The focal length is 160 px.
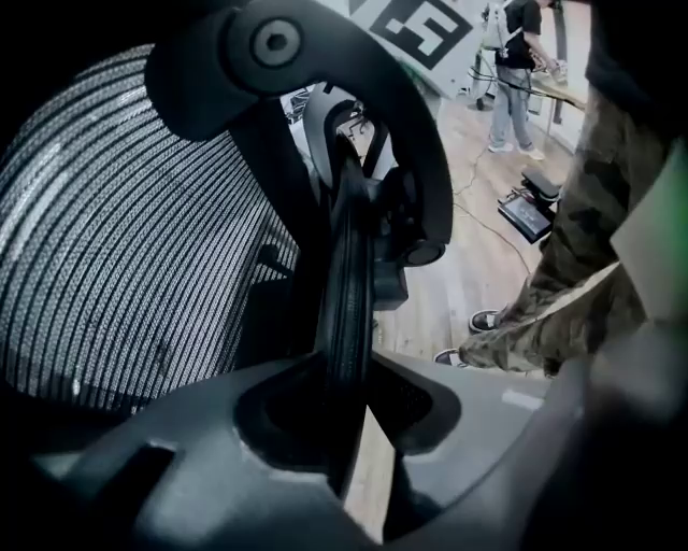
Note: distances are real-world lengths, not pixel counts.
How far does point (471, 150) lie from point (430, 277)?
1.44 m

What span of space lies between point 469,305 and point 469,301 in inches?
0.69

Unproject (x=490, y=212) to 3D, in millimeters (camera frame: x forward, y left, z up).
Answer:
(823, -971, 404)

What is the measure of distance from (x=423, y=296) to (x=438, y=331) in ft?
0.67

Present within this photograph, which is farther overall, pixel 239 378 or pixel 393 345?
pixel 393 345

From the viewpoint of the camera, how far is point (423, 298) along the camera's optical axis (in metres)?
0.83

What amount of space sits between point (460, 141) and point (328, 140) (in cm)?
208.0

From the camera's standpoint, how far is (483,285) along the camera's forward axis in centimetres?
70.5

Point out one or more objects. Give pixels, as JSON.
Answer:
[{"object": "mesh", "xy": [129, 237]}]

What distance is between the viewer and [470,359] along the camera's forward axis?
0.57 m

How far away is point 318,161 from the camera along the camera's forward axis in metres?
0.14

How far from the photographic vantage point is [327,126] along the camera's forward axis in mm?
115

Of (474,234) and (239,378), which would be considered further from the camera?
(474,234)

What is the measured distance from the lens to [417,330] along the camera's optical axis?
0.77 metres

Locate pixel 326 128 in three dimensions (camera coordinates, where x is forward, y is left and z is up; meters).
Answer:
(0.116, 0.016, 0.129)

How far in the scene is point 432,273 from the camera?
856 millimetres

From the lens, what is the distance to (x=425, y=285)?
849mm

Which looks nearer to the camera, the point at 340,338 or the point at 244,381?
the point at 244,381
